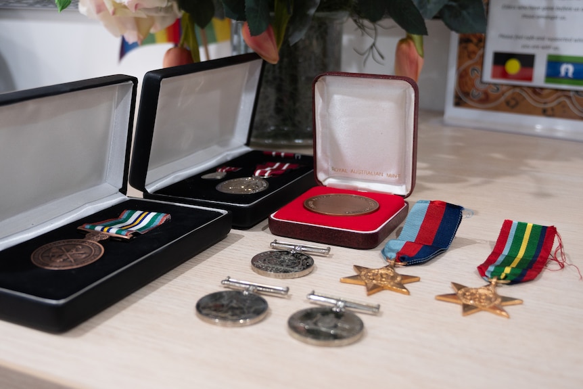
<question>The glass vase at (293, 81) — depth? A rough figure will do. Say it as you would aloud.</question>
<answer>Seventy-six centimetres.</answer>
<question>Give me the longest visible dimension of the red velvet medal insert at (342, 221). A rough figure will do. Say it as you would aloud.</question>
<answer>Eight centimetres.</answer>
<question>Give the true size of the silver medal at (237, 304) along its longest axis. A rough figure will do. Say it as you would aloud.</question>
<answer>Five centimetres.</answer>
<question>Which of the two, the silver medal at (237, 304) or the red velvet medal insert at (342, 221), is further from the camera?</question>
<answer>The red velvet medal insert.</answer>
<question>Give your best guess for how wide the glass vase at (293, 81) is. A rough figure will do. Say it as you would aloud.</question>
<answer>Seven centimetres.</answer>
